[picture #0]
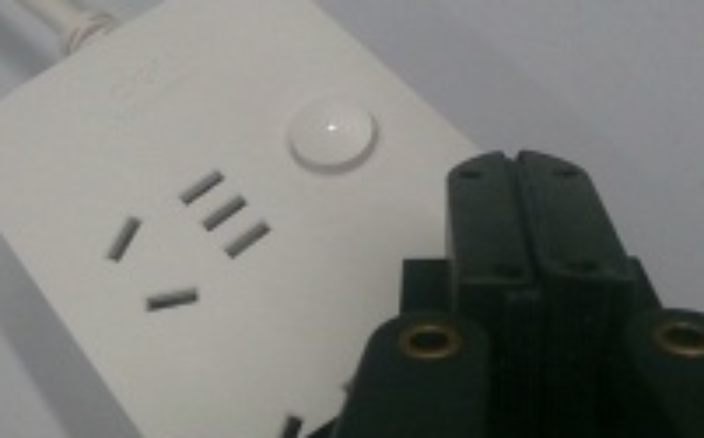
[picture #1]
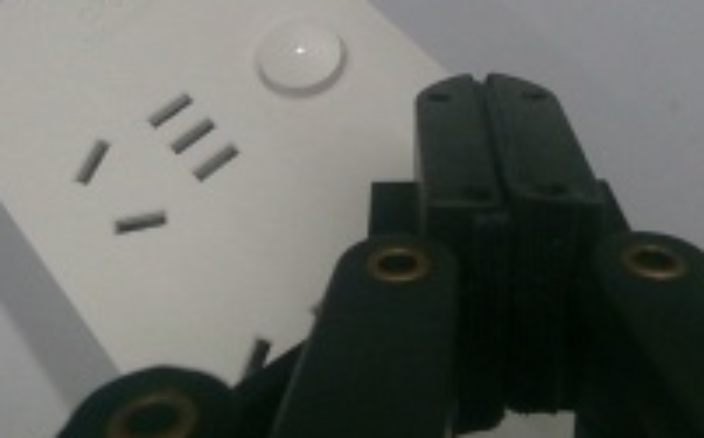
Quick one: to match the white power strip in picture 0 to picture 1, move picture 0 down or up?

up

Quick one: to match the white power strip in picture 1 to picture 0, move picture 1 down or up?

down

